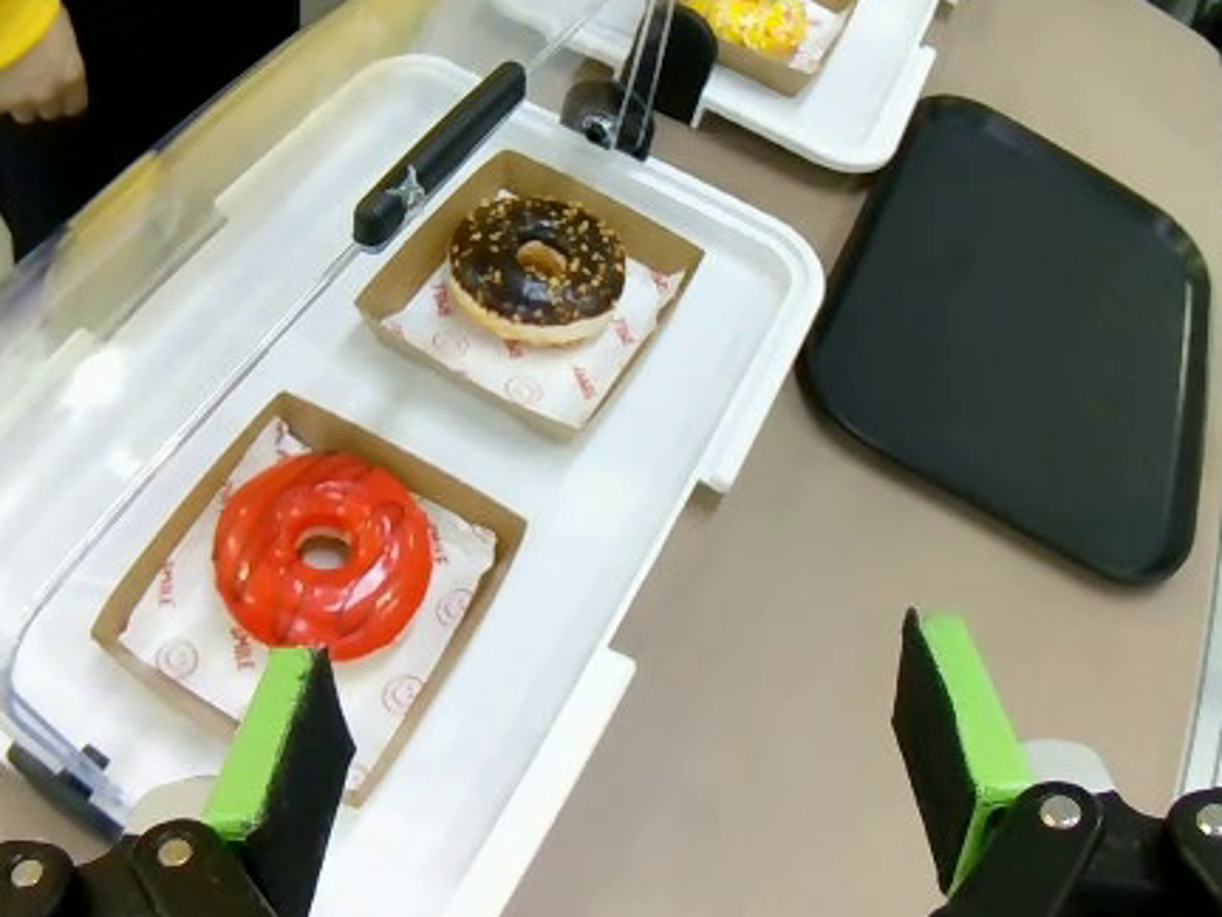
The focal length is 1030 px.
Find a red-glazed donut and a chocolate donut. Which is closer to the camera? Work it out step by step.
Red-glazed donut: at (355, 607), depth ≈ 39.3 cm
Chocolate donut: at (536, 267), depth ≈ 52.4 cm
Depths: 39.3 < 52.4
Answer: red-glazed donut
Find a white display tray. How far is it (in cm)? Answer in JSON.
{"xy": [422, 861], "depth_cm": 36.6}
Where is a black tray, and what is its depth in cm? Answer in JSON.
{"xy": [1008, 338], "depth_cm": 59.0}
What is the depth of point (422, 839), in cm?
37.2
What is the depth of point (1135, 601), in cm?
49.0
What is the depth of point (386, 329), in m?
0.491
